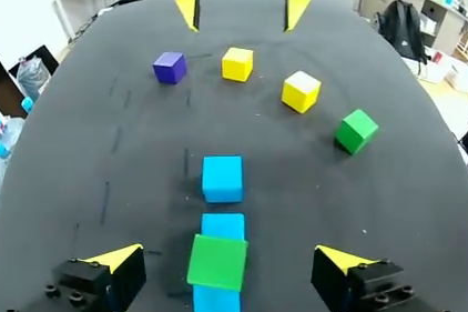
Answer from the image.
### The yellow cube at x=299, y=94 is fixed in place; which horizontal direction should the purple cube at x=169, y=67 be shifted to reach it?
right

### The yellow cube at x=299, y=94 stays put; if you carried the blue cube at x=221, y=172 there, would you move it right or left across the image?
right

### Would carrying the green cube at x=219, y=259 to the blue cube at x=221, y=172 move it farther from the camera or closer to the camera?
farther

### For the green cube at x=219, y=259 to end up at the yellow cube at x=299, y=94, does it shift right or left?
right

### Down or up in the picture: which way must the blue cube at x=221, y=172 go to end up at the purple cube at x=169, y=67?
up

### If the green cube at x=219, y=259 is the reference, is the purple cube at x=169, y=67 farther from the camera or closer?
farther

